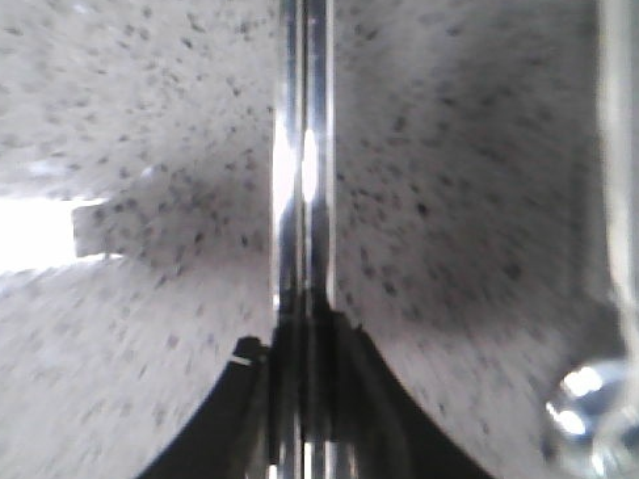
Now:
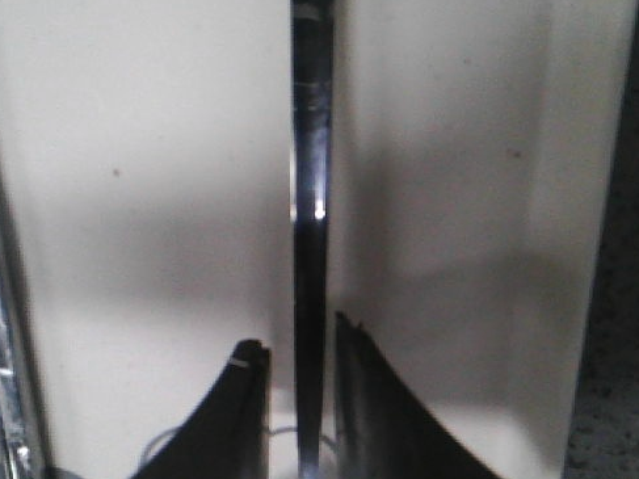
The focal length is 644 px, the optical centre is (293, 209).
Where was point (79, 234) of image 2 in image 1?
out of view
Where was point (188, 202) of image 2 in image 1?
out of view
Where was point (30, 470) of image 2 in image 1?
out of view
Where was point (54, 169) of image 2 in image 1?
out of view
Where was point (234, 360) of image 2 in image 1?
on the gripper
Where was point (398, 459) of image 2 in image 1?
on the gripper
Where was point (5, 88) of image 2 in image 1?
out of view
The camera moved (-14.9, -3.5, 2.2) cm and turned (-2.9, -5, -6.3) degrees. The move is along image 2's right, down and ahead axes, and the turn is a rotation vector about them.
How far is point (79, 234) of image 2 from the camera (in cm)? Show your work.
In image 1: out of view, so can't triangulate
Depth ≈ 12.9 cm
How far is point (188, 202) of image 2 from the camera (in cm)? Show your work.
In image 1: out of view, so can't triangulate
Depth ≈ 12.6 cm
